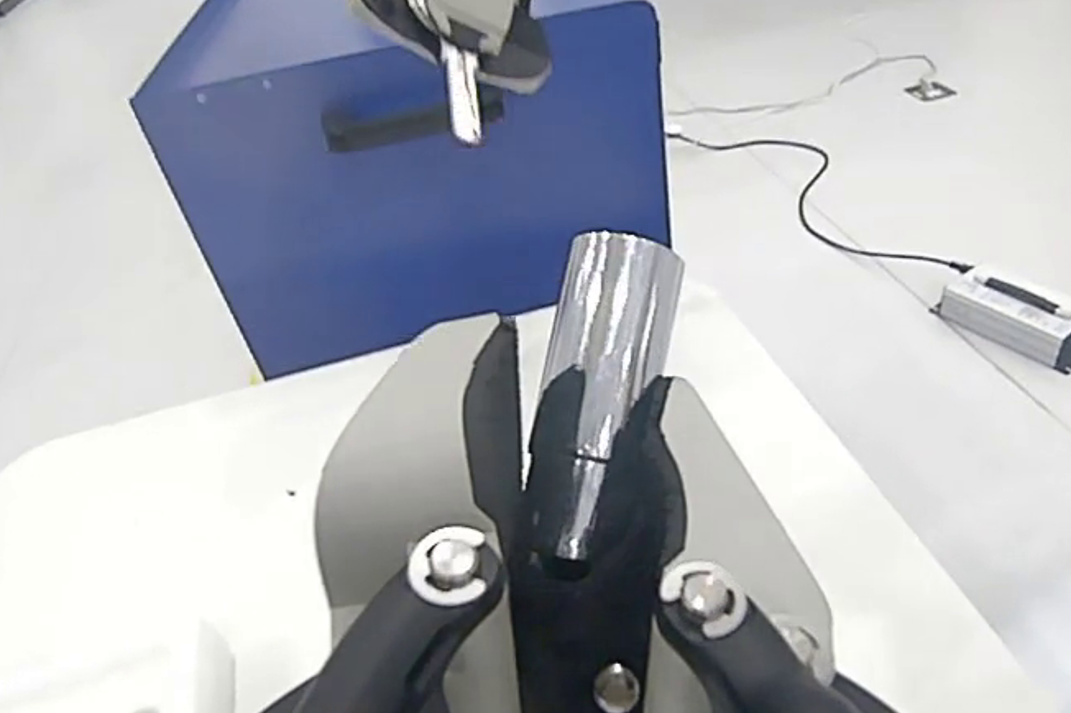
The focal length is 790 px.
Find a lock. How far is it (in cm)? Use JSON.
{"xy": [603, 345], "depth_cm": 12.1}
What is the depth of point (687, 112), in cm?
254.6
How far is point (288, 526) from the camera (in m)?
0.52
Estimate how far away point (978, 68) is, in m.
2.53
